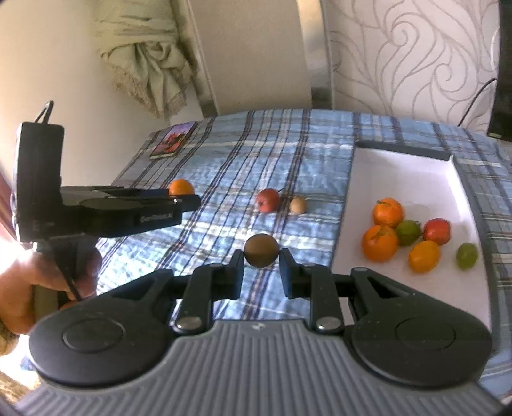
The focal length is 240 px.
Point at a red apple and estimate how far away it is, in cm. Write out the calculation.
Position in the image: (267, 198)
Edge pixels: (264, 189), (272, 211)
Size in pixels = √((272 - 264)² + (211 - 189)²) = 23 px
Real size ≈ 3.0 cm
Depth = focal length × real size / size in pixels = 240 × 3.0 / 23 = 31.3 cm
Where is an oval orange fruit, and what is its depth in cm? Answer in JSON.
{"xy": [379, 243], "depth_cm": 20.7}
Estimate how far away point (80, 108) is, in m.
0.445
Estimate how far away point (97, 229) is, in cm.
12.9
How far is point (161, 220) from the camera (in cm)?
16.6
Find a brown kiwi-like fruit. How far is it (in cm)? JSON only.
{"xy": [262, 247], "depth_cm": 12.9}
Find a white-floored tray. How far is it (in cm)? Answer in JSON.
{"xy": [427, 185], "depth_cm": 28.6}
